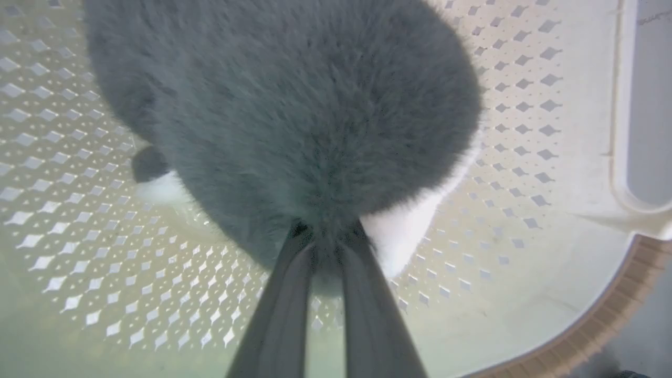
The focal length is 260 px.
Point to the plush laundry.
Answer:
[293, 104]

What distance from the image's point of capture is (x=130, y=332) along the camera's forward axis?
133mm

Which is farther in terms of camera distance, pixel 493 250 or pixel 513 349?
pixel 493 250

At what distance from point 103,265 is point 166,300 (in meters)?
0.042

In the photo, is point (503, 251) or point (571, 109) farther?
point (503, 251)

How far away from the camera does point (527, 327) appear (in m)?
0.116

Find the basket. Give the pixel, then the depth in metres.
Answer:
(524,158), 0.152 metres

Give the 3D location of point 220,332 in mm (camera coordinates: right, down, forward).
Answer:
(-64, 86, 145)

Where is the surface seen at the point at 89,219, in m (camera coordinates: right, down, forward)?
(-0.146, 0.022, 0.149)

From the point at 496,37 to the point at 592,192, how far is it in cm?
10.3

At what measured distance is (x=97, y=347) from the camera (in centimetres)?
12.0

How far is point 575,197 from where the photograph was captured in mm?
126

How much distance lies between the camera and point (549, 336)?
110 millimetres

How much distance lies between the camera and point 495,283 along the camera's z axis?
0.141 m

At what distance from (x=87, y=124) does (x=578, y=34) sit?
0.270m

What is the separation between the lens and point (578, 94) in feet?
0.391

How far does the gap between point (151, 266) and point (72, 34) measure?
14.6 cm

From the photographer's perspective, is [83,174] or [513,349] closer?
[513,349]

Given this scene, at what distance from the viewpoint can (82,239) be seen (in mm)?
142
